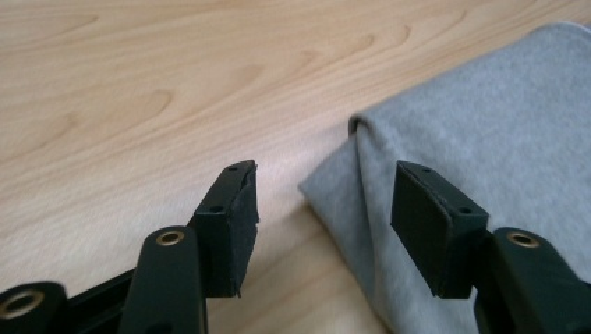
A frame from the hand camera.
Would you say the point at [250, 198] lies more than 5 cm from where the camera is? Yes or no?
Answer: yes
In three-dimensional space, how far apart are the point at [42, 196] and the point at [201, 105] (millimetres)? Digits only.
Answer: 75
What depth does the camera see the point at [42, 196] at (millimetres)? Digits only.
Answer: 118
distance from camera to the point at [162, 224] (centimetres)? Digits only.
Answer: 12.2
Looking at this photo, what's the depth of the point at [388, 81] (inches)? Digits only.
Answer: 7.3
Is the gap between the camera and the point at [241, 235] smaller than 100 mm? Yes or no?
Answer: yes
